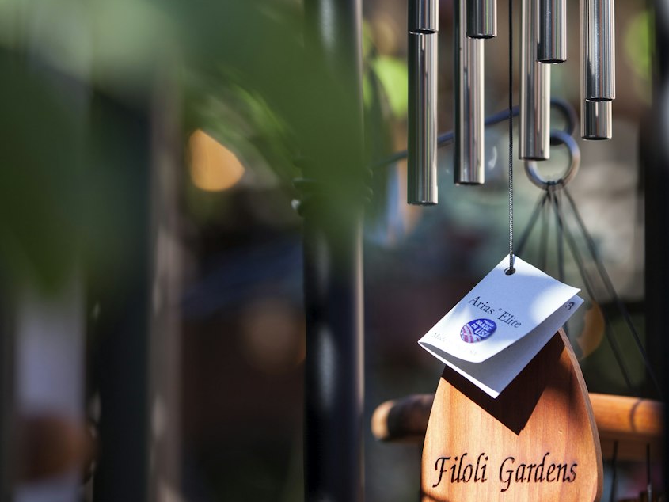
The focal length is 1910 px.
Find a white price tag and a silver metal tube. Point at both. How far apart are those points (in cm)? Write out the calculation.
White price tag: at (501, 325), depth ≈ 101.8 cm
Silver metal tube: at (461, 42), depth ≈ 102.5 cm
Difference in the image plane ≈ 15.2 cm
Depth difference = 102.5 - 101.8 = 0.7 cm
Straight-line distance = √(difference in the image plane² + depth difference²) = √(15.2² + 0.7²) = 15.2 cm
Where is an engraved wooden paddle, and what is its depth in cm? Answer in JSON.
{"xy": [514, 450], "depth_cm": 101.4}
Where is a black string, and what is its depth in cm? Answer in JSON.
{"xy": [511, 84], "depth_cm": 103.7}
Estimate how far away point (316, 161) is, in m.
0.510
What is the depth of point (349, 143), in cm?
50.7
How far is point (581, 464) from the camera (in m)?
1.005
